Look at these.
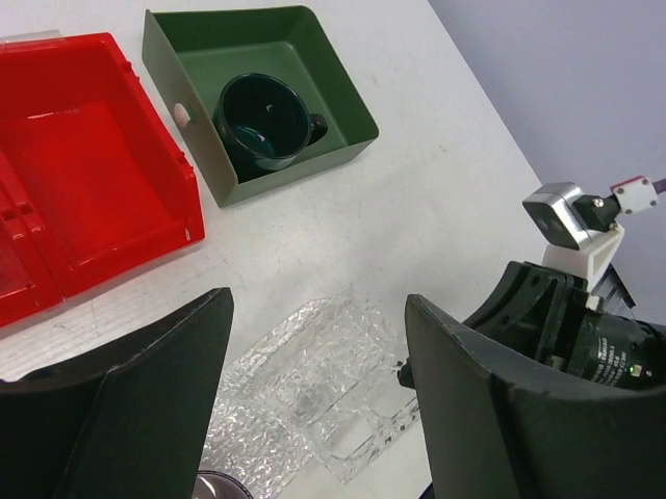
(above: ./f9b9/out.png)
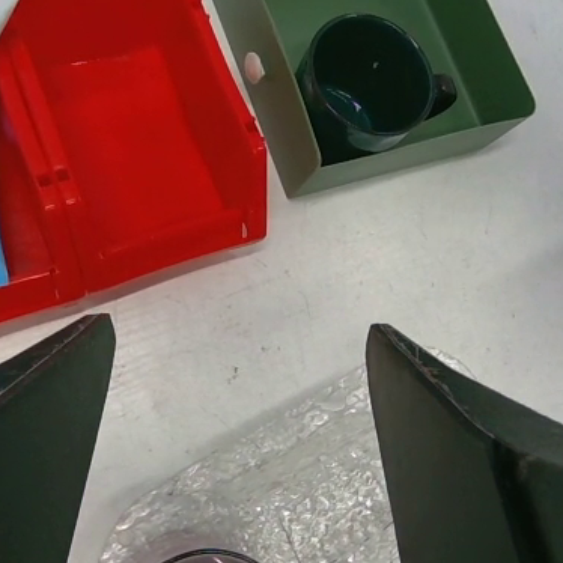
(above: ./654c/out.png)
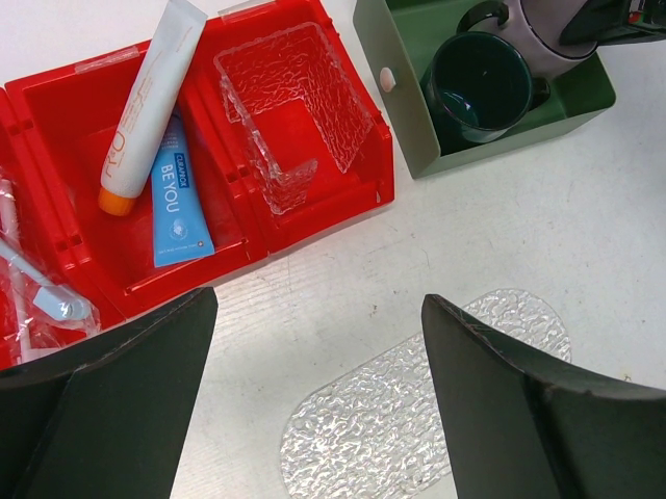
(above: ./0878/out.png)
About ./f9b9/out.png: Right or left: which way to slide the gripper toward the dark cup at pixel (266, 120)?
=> left
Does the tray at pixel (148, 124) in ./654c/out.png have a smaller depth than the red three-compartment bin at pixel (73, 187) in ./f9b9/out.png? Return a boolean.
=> false
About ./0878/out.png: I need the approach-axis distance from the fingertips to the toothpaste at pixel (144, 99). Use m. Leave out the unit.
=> 0.187
